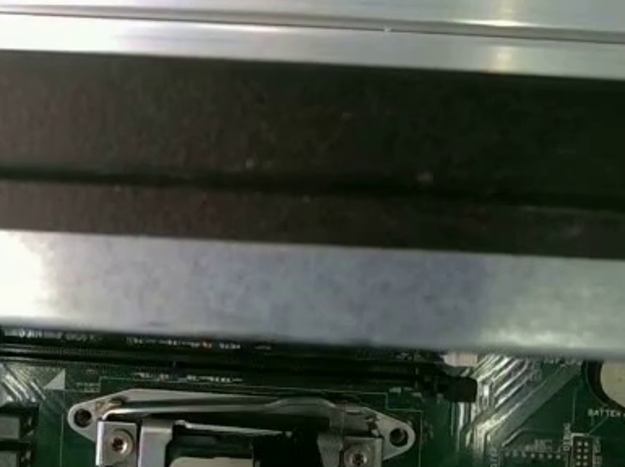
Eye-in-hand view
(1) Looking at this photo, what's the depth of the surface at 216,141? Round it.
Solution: 4 centimetres
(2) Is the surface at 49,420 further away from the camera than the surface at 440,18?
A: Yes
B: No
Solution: B
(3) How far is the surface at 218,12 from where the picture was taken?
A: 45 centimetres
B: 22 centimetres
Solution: B
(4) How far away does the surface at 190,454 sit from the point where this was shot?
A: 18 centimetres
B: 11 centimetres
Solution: A
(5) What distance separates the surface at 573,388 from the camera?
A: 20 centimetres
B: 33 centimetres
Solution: A
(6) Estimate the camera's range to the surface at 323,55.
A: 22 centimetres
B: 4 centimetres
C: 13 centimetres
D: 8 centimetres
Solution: A
